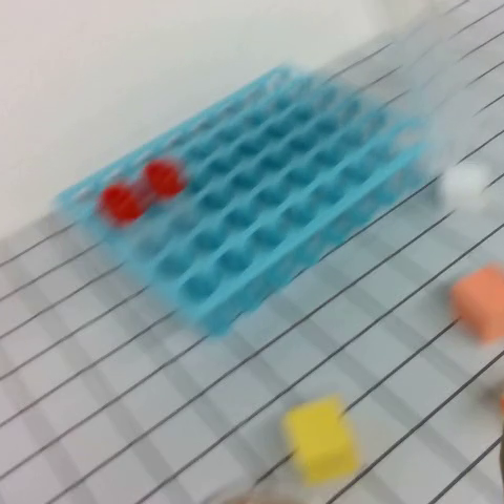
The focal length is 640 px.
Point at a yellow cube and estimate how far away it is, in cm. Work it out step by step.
Position in the image: (318, 435)
Opposite edges: (309, 403), (332, 478)
Size in pixels = √((332 - 309)² + (478 - 403)²) = 78 px
Actual size ≈ 4.6 cm
Depth = focal length · actual size / size in pixels = 640 · 4.6 / 78 = 37.7 cm
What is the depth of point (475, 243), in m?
0.52
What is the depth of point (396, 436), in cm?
40.6
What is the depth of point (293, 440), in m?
0.37
